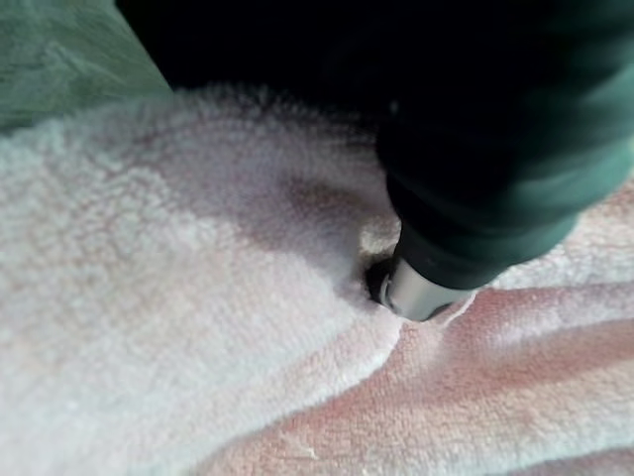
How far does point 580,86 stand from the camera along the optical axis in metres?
0.041

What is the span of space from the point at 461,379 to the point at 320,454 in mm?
55

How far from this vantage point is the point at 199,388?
0.334 ft

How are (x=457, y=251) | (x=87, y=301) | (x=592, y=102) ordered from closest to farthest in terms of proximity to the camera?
(x=592, y=102)
(x=457, y=251)
(x=87, y=301)

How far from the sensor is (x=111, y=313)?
0.090 metres

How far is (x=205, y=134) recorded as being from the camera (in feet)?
0.268

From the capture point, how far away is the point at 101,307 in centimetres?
8.9

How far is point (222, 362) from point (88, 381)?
0.038 metres

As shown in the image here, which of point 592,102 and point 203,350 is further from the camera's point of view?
point 203,350

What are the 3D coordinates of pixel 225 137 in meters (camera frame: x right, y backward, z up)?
(-0.026, -0.083, 0.032)

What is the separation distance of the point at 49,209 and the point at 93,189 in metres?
0.011

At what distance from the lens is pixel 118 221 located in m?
0.083

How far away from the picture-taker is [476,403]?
0.353ft

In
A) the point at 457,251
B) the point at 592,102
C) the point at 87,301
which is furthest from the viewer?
the point at 87,301

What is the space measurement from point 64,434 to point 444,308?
0.395 ft

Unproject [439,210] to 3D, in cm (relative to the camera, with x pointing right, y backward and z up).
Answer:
(2.3, -6.3, 0.9)

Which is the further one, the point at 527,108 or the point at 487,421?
the point at 487,421

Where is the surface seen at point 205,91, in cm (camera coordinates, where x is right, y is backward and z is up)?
(-3.0, -7.8, 4.1)

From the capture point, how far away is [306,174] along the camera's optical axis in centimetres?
9.1

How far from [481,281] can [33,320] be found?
115 mm

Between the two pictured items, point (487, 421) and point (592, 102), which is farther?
point (487, 421)

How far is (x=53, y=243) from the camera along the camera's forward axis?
0.080m

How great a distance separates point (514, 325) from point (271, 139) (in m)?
0.102
